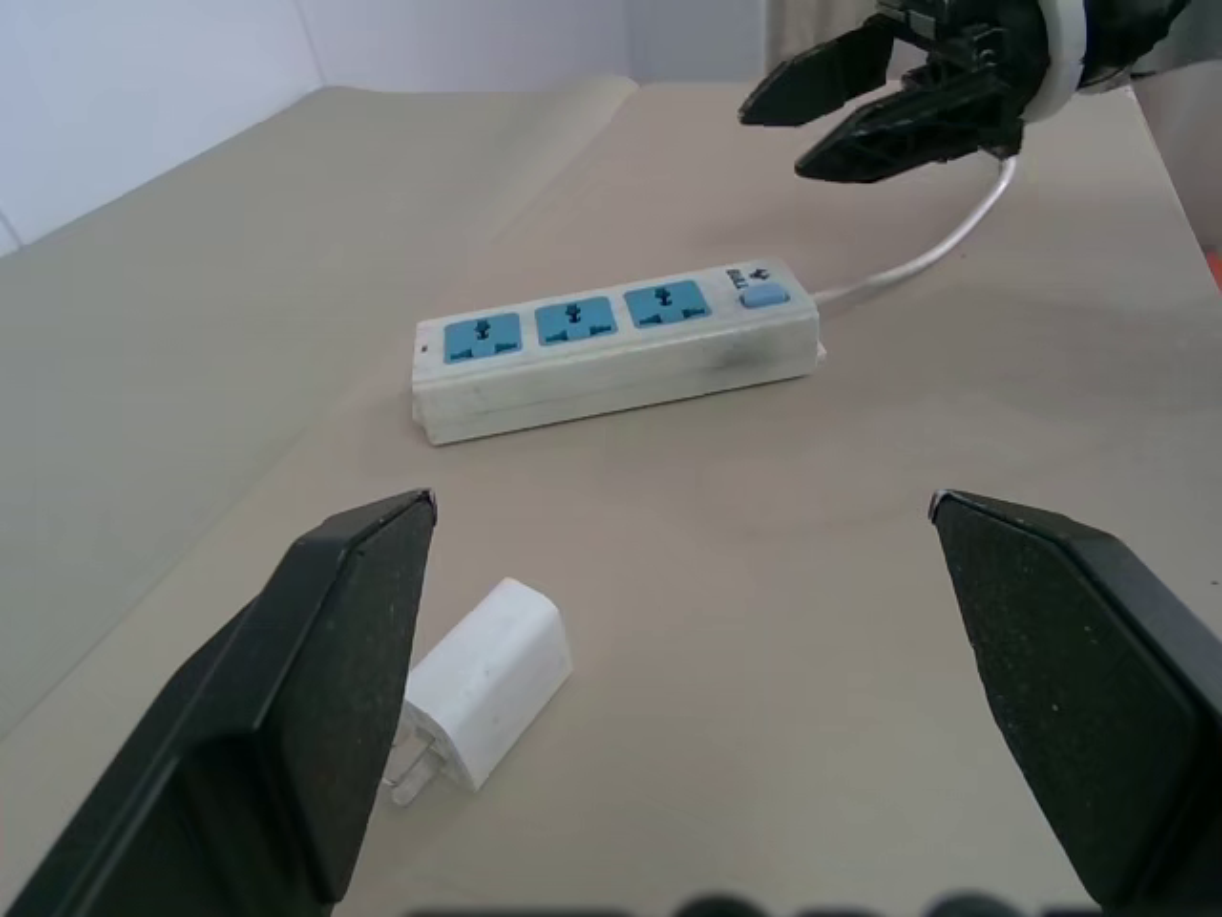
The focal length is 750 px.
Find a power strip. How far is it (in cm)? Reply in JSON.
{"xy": [684, 335], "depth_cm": 31.7}
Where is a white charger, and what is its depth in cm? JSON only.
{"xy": [472, 696], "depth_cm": 19.5}
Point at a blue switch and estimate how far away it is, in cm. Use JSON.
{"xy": [766, 295], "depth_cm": 32.3}
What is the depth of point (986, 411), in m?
0.30
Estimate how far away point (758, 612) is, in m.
0.24
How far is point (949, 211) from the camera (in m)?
0.43
